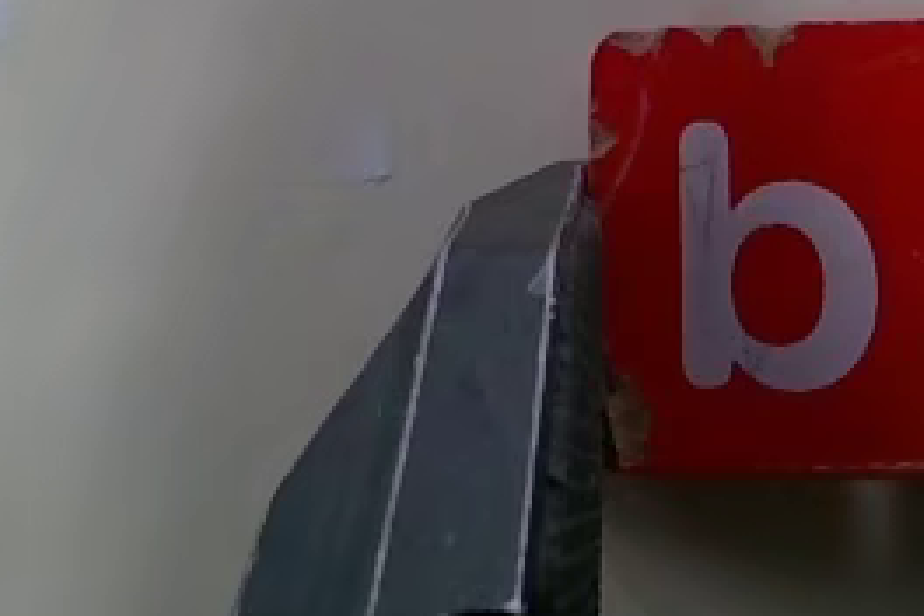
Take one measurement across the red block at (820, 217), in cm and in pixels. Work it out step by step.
Physical span ~ 3.1 cm
Edge pixels: (814, 24), (830, 472)
Span in the image = sqrt((830 - 814)**2 + (472 - 24)**2) = 448 px
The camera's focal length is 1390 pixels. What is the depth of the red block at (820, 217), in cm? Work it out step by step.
Distance = focal length * physical span / span in the image = 1390 * 3.1 / 448 = 9.6 cm
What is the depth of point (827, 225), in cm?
9.6
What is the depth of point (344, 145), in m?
0.115
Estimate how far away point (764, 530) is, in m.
0.100
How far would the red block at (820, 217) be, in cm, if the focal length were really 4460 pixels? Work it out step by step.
Distance = focal length * physical span / span in the image = 4460 * 3.1 / 448 = 30.9 cm
